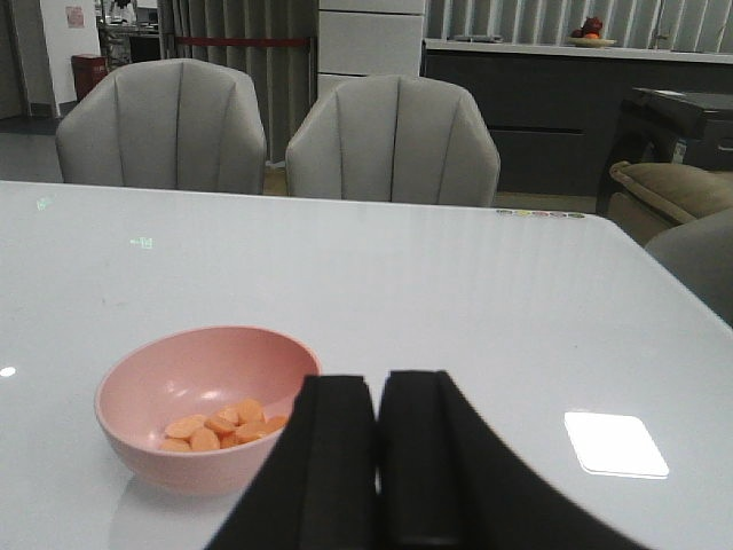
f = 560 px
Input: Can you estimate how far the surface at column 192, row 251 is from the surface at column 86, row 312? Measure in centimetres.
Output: ~17.0 cm
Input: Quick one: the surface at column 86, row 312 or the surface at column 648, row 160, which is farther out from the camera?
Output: the surface at column 648, row 160
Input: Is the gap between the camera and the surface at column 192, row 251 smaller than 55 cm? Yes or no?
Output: no
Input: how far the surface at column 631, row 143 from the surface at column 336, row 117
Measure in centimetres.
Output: ~123.6 cm
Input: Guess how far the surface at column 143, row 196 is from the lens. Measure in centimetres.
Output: ~88.7 cm
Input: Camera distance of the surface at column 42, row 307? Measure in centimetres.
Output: ~54.9 cm
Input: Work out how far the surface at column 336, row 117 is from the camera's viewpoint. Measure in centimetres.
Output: ~131.6 cm
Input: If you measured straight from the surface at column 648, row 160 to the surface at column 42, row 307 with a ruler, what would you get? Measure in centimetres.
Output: ~185.1 cm
